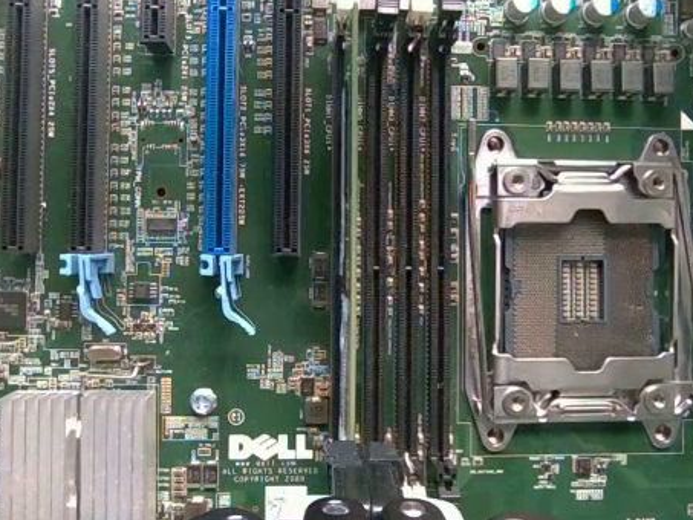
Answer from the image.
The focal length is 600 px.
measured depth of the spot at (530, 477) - 7.9 inches.
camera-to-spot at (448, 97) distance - 7.6 inches.
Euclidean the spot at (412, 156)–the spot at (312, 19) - 2.2 inches.
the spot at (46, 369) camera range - 7.4 inches.
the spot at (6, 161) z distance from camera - 7.1 inches.
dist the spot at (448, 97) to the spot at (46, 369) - 6.1 inches.
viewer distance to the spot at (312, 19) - 7.6 inches.
